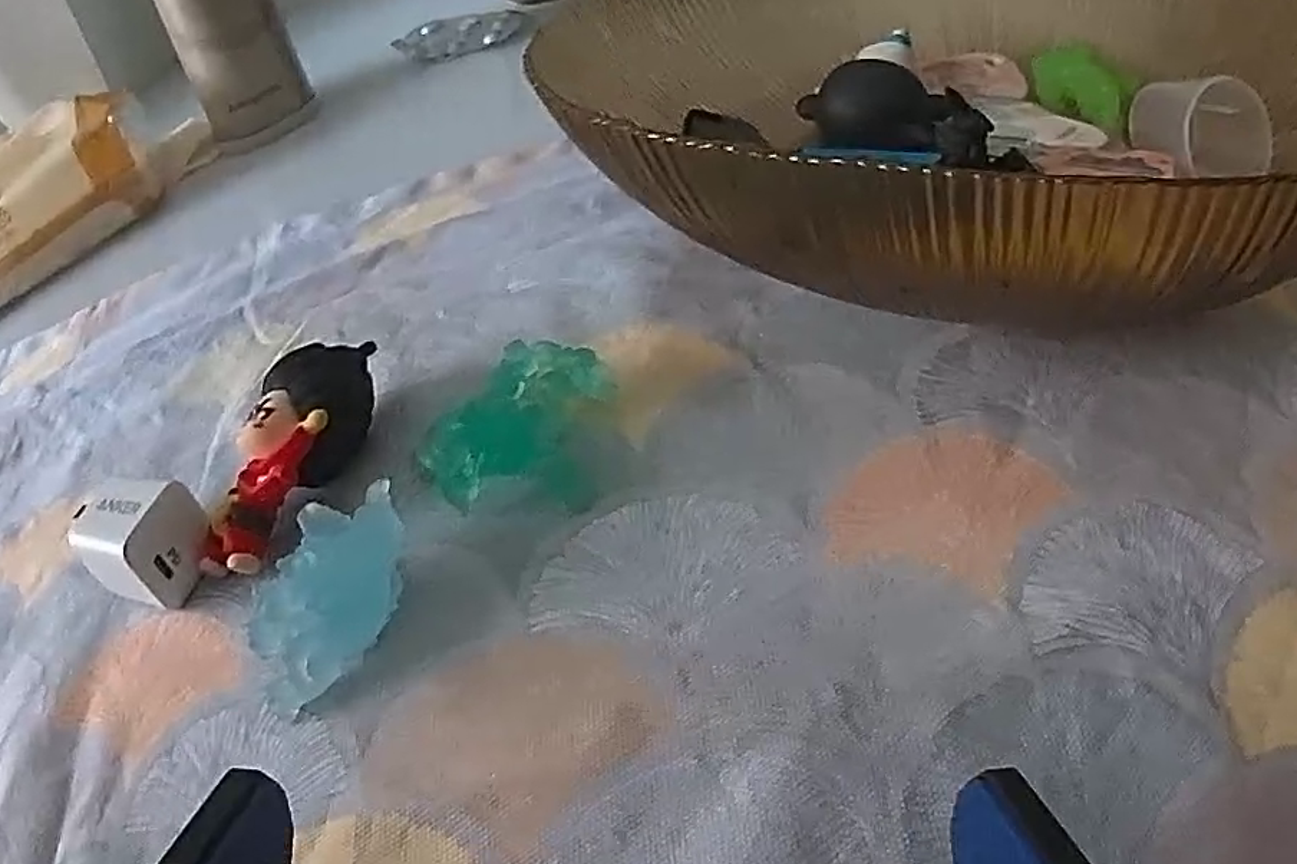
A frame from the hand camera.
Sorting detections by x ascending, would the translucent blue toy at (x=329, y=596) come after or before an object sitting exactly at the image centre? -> before
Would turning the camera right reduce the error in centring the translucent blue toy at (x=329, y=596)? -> no
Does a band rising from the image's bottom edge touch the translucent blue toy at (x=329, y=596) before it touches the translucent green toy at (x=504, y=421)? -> yes
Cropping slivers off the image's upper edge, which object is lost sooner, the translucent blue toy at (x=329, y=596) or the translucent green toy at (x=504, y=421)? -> the translucent green toy
